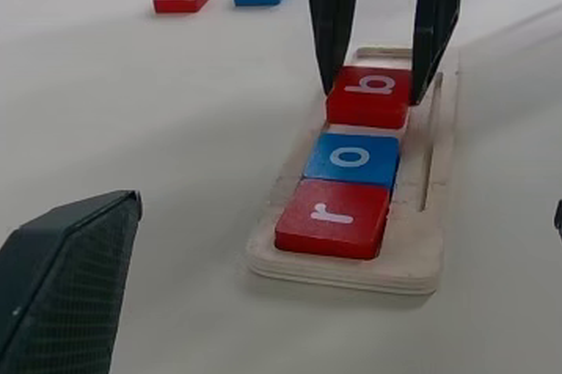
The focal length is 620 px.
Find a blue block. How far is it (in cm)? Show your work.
Location: (355, 159)
Edge pixels: (312, 152), (398, 164)
Apparent span = √((398 - 312)² + (164 - 152)²) = 87 px
Real span ≈ 3.3 cm
Distance = focal length × real span / apparent span = 620 × 3.3 / 87 = 23.5 cm
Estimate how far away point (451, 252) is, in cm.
20.3
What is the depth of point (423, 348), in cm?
17.0
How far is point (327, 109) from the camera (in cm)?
26.2
